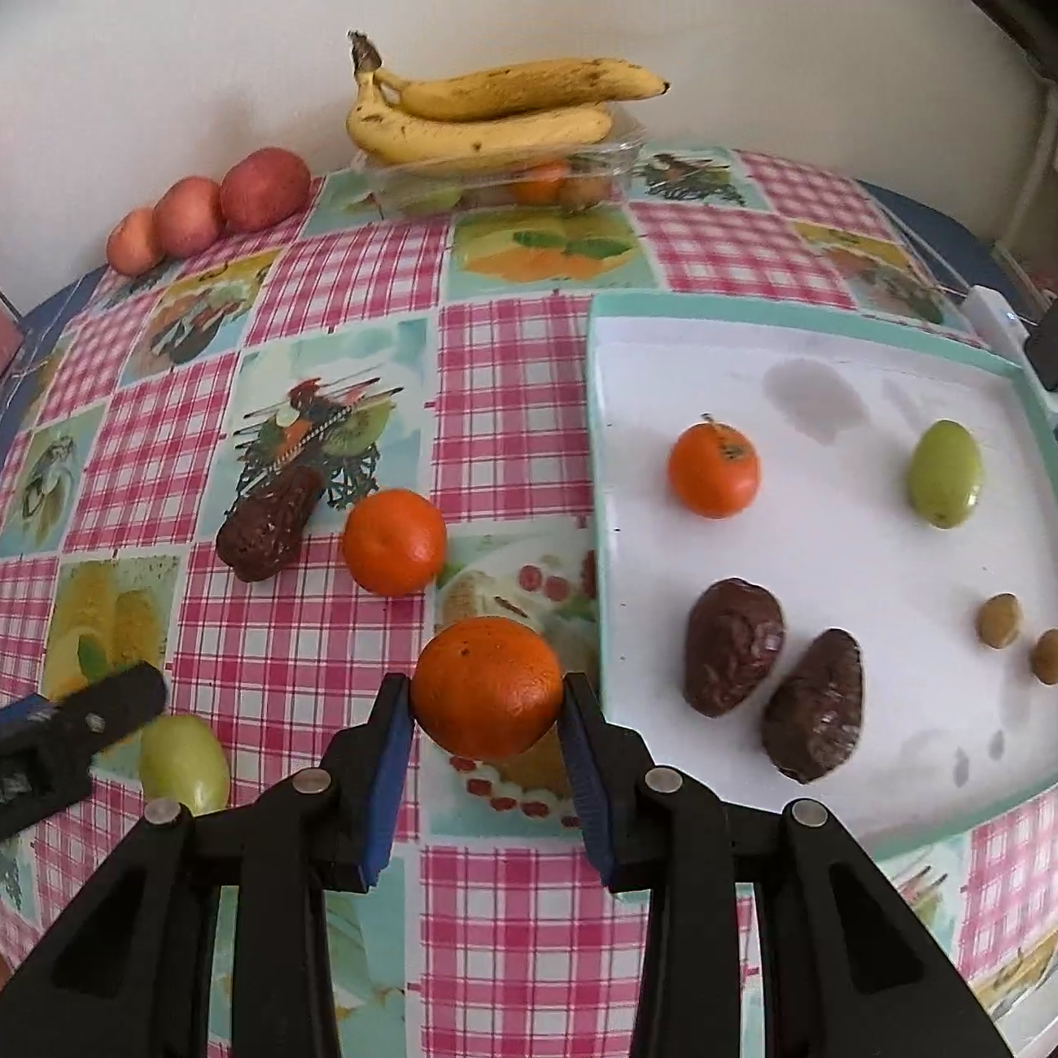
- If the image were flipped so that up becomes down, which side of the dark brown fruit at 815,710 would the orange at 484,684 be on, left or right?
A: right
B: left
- B
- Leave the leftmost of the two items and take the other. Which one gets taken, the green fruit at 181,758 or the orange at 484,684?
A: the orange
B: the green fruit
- A
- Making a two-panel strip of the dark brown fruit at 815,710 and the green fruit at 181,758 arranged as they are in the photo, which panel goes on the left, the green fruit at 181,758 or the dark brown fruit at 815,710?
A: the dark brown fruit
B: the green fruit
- B
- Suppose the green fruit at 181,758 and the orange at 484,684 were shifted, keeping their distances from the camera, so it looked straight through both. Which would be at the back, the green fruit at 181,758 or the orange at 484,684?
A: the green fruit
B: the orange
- A
